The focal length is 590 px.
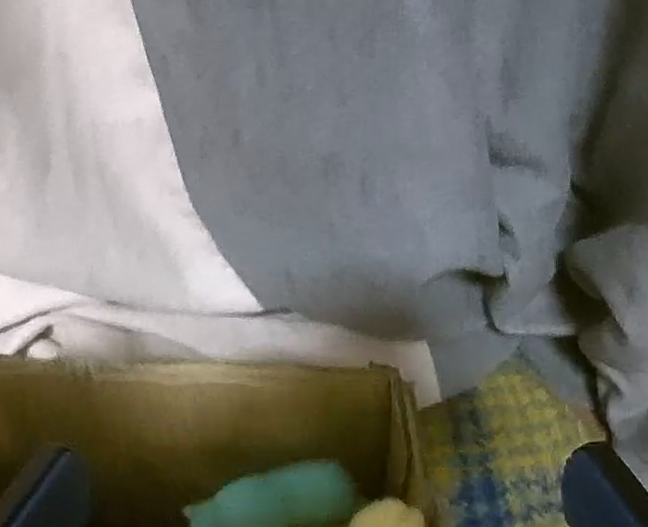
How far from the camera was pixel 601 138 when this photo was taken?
30.2 cm

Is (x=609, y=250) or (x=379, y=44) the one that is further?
(x=609, y=250)

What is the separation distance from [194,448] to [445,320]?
0.632 ft

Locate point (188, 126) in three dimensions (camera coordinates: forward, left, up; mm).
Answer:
(322, 77, 78)

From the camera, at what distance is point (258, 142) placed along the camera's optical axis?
0.960 feet

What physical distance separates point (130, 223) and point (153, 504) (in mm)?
176

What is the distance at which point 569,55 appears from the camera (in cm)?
28.3

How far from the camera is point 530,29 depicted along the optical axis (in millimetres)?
265

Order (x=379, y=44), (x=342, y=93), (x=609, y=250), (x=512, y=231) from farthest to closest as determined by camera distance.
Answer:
(x=512, y=231) > (x=609, y=250) > (x=342, y=93) > (x=379, y=44)

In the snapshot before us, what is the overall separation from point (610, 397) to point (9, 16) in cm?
44.9

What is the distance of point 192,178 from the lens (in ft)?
1.166

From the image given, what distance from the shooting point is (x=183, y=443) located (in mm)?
263

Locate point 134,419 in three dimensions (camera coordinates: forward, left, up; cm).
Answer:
(25.5, 8.8, -7.2)

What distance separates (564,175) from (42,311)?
1.171 feet

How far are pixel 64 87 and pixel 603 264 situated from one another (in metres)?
0.313

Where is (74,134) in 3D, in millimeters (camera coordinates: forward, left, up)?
(317, 146, 76)

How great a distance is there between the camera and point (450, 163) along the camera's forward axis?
264 millimetres

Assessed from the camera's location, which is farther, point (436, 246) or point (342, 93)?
point (436, 246)

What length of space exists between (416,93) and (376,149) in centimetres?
3.6

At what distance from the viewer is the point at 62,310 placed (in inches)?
15.29

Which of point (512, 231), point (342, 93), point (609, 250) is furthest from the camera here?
point (512, 231)

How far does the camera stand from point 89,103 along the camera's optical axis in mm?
321
